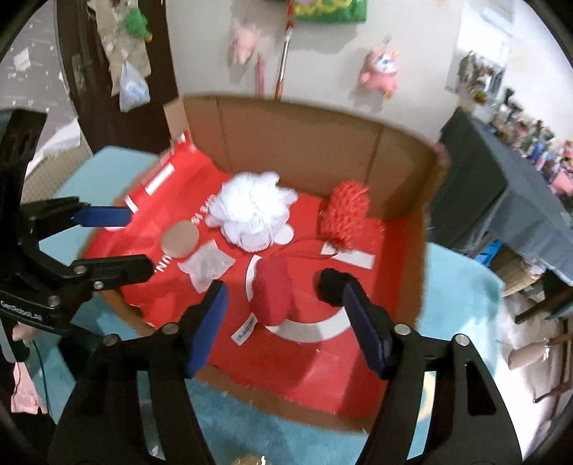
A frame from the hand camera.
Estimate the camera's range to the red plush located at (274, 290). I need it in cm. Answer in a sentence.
The camera is separated from the red plush located at (274, 290) by 20.4 centimetres.
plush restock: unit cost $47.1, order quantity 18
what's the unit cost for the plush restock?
$47.1
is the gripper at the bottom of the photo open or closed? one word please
open
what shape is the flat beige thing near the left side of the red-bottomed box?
round, like a disc
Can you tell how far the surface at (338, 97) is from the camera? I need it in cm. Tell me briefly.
The surface at (338, 97) sits 101.2 centimetres from the camera.
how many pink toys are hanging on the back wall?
two
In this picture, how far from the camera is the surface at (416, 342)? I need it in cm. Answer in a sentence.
The picture puts the surface at (416, 342) at a depth of 6.3 centimetres.
